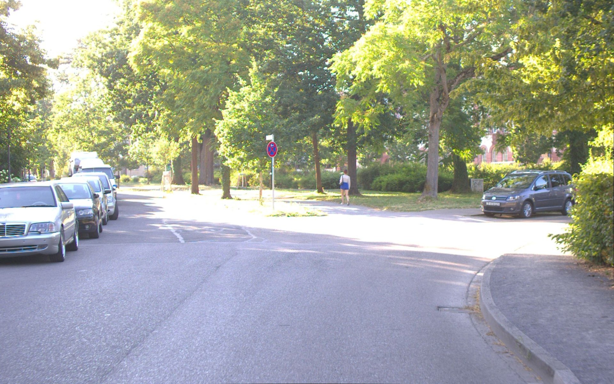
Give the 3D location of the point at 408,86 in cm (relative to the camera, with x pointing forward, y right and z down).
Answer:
(4827, 458, -446)

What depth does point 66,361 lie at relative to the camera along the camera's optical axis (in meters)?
8.86

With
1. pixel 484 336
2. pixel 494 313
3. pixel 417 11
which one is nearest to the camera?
pixel 484 336

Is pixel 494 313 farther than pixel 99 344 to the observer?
Yes

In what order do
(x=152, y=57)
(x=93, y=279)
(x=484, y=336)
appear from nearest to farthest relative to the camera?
(x=484, y=336) → (x=93, y=279) → (x=152, y=57)

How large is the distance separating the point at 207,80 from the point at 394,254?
38835 mm

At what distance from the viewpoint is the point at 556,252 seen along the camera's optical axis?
20378 millimetres

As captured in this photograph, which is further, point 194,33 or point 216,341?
point 194,33

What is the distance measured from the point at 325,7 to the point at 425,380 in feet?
164

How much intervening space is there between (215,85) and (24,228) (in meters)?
41.6

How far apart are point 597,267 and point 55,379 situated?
10.7m

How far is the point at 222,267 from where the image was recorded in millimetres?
17764

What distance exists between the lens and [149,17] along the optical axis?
60337 mm

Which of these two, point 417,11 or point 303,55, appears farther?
point 303,55

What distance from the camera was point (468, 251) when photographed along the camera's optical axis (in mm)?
22279

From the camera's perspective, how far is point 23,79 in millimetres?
41606

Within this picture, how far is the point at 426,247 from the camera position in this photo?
2300 cm

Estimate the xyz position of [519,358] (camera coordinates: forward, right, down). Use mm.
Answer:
(9704, 1901, 1502)

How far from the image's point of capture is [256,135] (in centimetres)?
4816

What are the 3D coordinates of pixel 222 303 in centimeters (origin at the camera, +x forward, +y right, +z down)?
(1300, -98, 135)

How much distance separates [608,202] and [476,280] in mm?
2430

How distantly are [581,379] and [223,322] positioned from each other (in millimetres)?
4329

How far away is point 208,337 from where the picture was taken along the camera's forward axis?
10.2 meters
